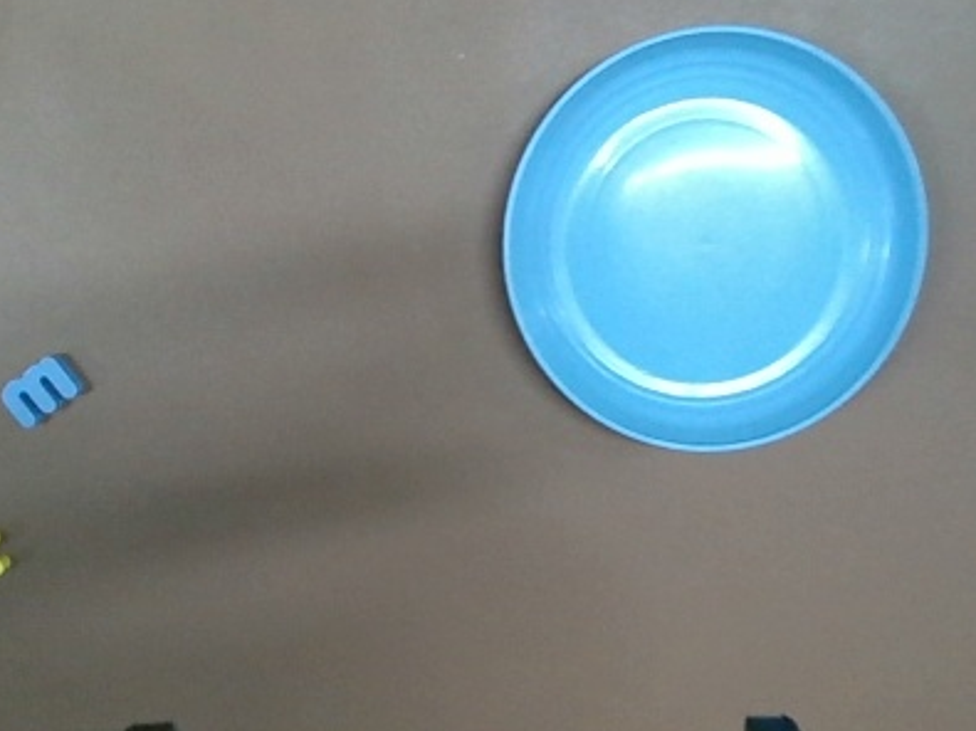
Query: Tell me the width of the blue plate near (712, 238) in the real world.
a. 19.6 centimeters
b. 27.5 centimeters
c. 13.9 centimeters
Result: a.
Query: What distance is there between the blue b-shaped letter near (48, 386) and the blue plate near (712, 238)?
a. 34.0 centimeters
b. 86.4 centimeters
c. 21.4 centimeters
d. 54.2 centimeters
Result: a.
